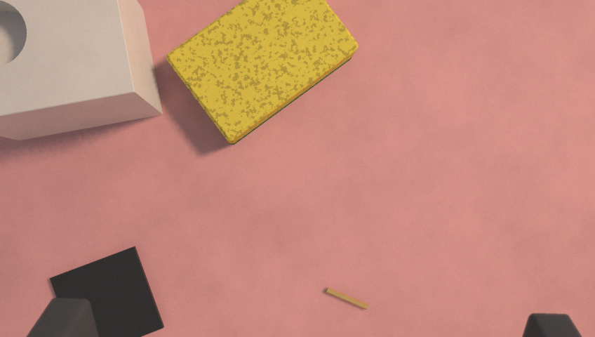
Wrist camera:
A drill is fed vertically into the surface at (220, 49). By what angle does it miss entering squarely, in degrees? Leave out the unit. 0
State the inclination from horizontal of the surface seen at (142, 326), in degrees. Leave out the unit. 0
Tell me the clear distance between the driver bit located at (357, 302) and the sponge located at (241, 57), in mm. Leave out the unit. 124
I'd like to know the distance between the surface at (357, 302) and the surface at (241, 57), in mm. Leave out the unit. 192
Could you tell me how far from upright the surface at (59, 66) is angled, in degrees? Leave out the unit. 90
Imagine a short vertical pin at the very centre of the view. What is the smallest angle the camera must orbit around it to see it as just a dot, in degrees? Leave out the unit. 5
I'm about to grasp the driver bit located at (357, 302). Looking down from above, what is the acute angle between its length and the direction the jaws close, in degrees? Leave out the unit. 22
